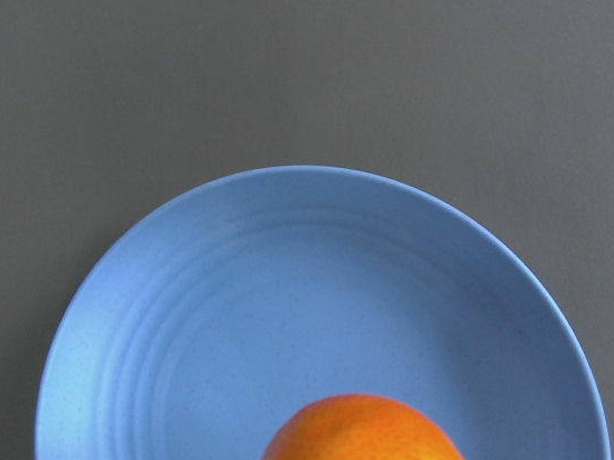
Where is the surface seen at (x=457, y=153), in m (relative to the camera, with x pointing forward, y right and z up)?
(0.223, 0.065, 0.033)

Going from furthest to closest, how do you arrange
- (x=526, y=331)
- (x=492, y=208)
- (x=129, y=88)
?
(x=129, y=88) → (x=492, y=208) → (x=526, y=331)

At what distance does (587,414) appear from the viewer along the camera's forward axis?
0.18 metres

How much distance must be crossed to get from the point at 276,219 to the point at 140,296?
7.1 cm

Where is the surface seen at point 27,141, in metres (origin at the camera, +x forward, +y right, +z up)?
(0.267, -0.142, 0.045)

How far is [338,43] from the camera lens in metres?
0.24

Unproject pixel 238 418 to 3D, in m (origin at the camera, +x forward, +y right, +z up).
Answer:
(0.233, -0.031, -0.085)

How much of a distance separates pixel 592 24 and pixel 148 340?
0.24 m

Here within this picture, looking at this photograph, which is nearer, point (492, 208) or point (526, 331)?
point (526, 331)

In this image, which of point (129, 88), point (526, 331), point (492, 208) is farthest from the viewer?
point (129, 88)

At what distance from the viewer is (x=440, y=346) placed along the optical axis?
216mm

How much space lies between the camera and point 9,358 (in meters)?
0.26

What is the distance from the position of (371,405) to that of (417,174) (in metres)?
0.12

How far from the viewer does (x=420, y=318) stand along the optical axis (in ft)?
0.72

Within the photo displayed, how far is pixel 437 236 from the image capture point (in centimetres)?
20.5

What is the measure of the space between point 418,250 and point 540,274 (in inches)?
2.04

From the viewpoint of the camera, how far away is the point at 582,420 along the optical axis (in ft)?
0.61

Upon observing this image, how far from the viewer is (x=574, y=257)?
0.21 meters

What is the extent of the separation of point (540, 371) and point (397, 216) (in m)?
0.08

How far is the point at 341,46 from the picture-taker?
0.23 meters

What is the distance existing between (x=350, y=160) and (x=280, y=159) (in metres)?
0.03

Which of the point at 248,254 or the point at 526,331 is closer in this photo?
the point at 526,331
